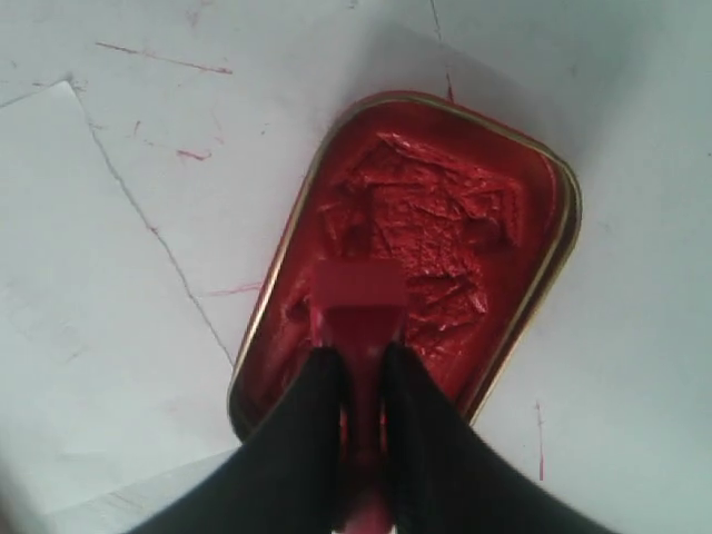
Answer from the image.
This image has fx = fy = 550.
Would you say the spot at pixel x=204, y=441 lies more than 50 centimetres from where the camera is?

No.

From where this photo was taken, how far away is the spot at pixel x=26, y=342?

19.5 centimetres.

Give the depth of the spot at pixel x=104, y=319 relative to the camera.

19.3 centimetres.

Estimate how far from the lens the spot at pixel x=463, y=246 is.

18.1 centimetres.

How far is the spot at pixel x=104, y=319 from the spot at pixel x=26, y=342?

2.9 centimetres.

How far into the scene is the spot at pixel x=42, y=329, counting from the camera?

19.4 centimetres.

